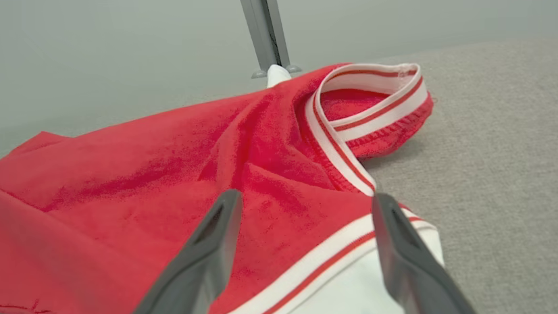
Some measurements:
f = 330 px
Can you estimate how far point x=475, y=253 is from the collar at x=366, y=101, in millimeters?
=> 117 mm.
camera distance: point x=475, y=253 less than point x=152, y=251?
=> Yes.
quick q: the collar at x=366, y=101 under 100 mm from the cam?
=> No.
